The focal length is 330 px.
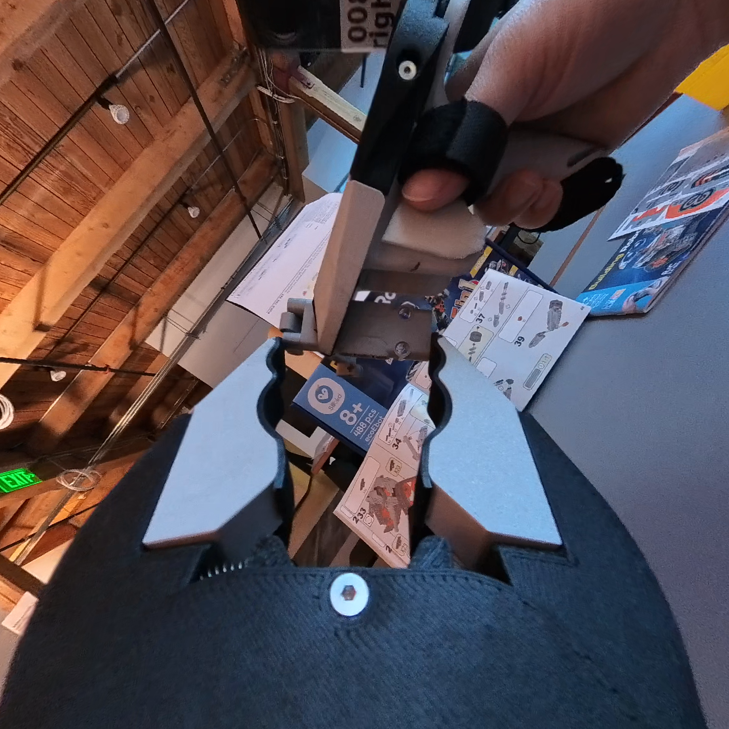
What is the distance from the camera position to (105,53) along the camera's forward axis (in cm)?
219.3

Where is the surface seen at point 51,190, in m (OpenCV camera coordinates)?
(-2.326, -1.277, 2.399)

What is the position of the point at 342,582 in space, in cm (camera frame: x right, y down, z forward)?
(-0.4, 3.5, 5.2)

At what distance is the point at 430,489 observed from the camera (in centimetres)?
7.0

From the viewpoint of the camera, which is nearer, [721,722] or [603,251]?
[721,722]

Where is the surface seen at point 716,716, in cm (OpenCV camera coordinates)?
(13.4, 13.4, 12.4)

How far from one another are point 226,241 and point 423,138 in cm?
528.1

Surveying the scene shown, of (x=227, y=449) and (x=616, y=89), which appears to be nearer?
(x=227, y=449)

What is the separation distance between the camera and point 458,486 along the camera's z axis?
7.1 centimetres

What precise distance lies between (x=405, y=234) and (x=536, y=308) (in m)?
0.325

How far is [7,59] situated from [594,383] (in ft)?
9.361

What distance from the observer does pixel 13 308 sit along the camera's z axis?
8.566 feet

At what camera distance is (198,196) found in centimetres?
374.0

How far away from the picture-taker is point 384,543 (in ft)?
1.190

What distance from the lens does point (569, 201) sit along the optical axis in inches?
5.97

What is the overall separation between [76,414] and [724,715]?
505.6cm

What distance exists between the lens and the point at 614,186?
14.7 centimetres

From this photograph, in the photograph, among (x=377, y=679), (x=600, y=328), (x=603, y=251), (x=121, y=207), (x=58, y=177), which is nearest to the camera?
(x=377, y=679)

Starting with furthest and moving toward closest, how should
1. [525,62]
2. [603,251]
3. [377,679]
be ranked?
[603,251]
[525,62]
[377,679]

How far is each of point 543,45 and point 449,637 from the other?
169 millimetres

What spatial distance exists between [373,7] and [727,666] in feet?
1.035

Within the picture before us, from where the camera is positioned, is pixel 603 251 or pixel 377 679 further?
pixel 603 251

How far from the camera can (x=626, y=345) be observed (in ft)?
0.962
